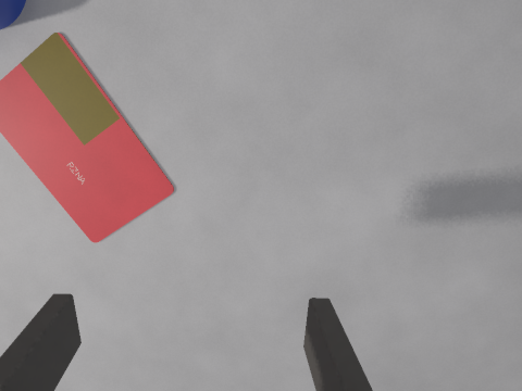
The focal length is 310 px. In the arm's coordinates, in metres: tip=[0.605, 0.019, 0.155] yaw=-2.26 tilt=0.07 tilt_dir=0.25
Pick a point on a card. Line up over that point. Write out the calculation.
Card: pixel (75, 139)
Where the gripper would land: (214, 227)
Offset right in the image: about -0.066 m
Offset up in the image: about 0.043 m
Image right, in the arm's axes = (cos(yaw), sin(yaw)) = (cos(-2.26), sin(-2.26)) = (-0.636, -0.772)
Image up, in the arm's axes = (-sin(yaw), cos(yaw)) = (0.772, -0.636)
Move = offset right * image right + offset up * image up = -0.066 * (-0.636, -0.772) + 0.043 * (0.772, -0.636) = (0.075, 0.024) m
Goal = tip + move = (0.605, 0.019) + (0.075, 0.024) = (0.680, 0.043) m
Length of the move = sqrt(0.075^2 + 0.024^2) = 0.079 m
Lined up already (within 0.02 m)? 0.079 >= 0.02, so no
